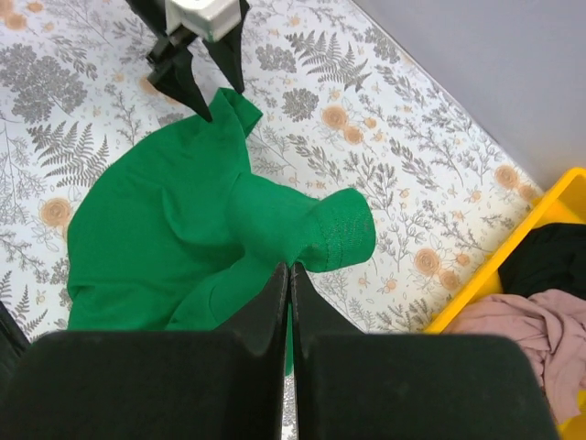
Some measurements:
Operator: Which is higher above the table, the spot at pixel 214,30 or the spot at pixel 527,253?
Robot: the spot at pixel 214,30
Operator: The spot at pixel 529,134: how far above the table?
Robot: approximately 38mm
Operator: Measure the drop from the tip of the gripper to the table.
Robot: approximately 348mm
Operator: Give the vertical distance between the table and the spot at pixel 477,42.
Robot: approximately 88mm
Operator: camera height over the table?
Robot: approximately 496mm
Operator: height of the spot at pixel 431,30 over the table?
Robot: approximately 50mm
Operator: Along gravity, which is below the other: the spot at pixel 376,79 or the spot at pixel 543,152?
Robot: the spot at pixel 376,79
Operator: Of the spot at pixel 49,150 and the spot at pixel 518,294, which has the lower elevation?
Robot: the spot at pixel 49,150
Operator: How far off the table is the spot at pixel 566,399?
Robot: approximately 44mm
